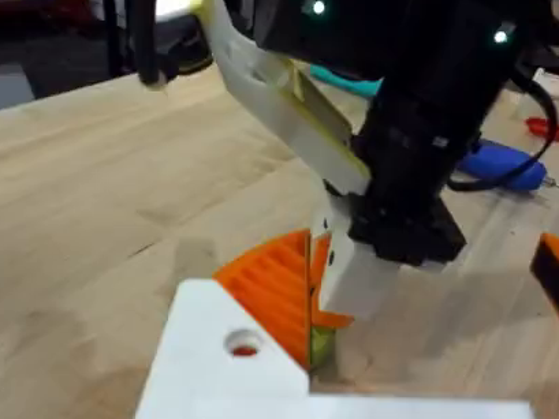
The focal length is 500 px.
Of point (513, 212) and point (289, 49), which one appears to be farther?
point (513, 212)

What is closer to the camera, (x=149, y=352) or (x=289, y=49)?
(x=289, y=49)

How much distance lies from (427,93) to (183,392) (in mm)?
188

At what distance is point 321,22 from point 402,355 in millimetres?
245

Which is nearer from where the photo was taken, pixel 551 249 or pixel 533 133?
pixel 551 249

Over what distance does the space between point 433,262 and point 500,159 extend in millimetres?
370

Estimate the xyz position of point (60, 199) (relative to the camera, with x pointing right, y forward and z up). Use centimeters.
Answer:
(-20.3, 47.6, 0.9)

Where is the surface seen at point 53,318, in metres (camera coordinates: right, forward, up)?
(-0.159, 0.359, -0.077)

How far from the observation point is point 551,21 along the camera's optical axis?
0.226m

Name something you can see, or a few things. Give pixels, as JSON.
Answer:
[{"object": "screwdriver", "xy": [505, 165]}]

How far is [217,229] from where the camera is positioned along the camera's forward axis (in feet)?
1.499

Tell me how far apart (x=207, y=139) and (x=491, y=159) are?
33.6 cm

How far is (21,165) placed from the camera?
20.25 inches

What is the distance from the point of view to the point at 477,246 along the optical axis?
474 millimetres

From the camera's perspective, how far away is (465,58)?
0.727 ft

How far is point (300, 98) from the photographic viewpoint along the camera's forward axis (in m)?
0.256

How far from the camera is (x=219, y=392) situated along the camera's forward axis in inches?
3.72

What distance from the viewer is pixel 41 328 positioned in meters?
0.352
